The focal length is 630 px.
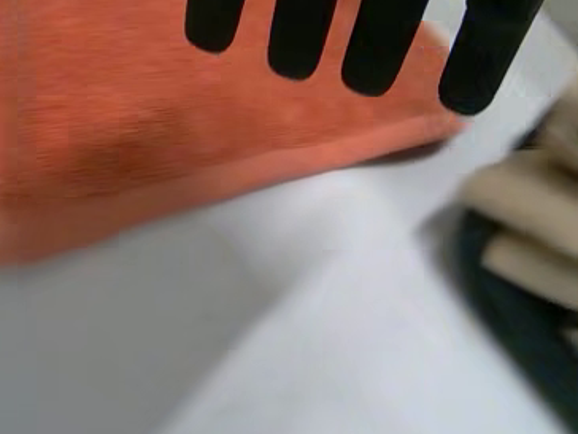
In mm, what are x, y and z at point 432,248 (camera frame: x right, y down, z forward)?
(71, 16, 323)

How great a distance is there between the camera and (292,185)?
28.7 cm

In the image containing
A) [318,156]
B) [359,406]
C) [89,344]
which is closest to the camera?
[89,344]

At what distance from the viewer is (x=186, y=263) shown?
0.230 m

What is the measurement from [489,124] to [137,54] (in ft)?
0.866

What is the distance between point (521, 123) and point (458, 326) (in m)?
0.227

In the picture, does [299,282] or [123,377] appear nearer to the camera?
[123,377]

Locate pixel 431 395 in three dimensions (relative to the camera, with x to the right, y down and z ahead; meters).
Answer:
(0.059, 0.074, 0.269)

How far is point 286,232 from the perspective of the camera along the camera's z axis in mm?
268

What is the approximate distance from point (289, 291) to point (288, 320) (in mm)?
13

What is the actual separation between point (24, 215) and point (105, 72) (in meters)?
0.083

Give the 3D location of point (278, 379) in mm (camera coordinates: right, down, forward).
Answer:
(-4, 59, 227)

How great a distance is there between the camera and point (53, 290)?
0.193 m

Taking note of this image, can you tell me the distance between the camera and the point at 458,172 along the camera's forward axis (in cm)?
38.0

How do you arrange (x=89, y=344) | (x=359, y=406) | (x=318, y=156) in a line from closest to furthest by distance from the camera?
(x=89, y=344) < (x=359, y=406) < (x=318, y=156)

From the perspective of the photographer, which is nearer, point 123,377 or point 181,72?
point 123,377

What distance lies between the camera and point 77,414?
179mm

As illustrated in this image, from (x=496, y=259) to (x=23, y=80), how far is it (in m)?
0.210

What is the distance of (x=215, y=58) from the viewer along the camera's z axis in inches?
11.79

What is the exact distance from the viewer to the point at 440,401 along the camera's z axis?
271 millimetres

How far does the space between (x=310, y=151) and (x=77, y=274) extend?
140mm

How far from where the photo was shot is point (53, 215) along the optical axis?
0.672 feet

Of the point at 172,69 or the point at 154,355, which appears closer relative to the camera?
the point at 154,355
